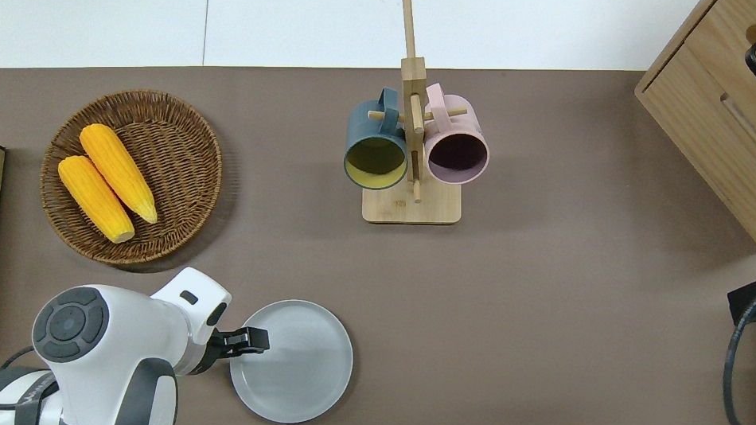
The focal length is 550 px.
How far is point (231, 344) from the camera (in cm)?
72.9
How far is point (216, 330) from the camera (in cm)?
69.9
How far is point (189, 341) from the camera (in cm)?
61.1
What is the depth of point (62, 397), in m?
0.49
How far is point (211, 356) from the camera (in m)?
0.68
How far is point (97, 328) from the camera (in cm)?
48.1
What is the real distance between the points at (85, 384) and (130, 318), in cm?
6.6
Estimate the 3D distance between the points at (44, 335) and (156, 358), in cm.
9.7
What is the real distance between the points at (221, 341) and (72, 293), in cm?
22.8
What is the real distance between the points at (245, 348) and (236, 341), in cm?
4.2
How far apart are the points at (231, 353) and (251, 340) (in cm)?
4.5
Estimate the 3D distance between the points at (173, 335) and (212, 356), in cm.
11.0
